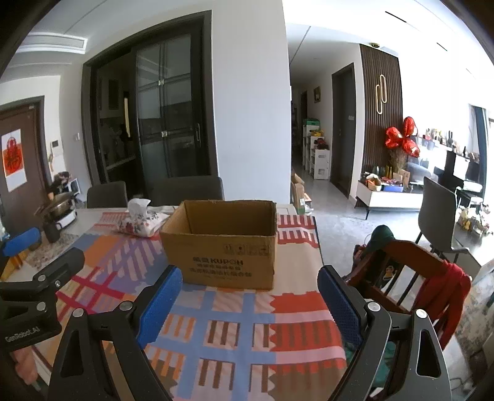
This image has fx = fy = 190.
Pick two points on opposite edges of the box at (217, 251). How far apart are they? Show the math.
Physical span ≈ 20.4 cm
Edges: (216, 286), (219, 200)
Span in pixels = √((219 - 216)² + (286 - 200)²) = 86 px
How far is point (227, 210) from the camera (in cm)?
47.0
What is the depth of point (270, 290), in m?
0.39
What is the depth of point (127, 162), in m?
2.29
